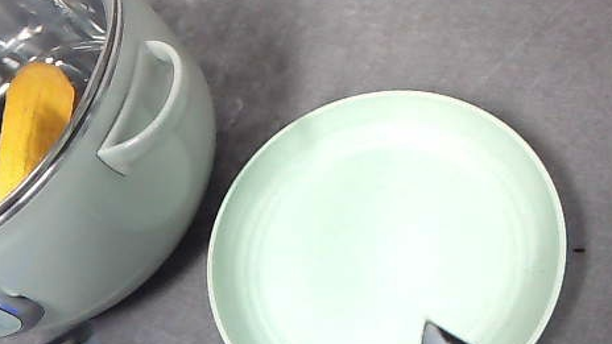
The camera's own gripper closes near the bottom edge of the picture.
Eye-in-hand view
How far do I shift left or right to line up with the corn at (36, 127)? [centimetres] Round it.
15 cm left
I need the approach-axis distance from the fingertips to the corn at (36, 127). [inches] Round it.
Roughly 11 in
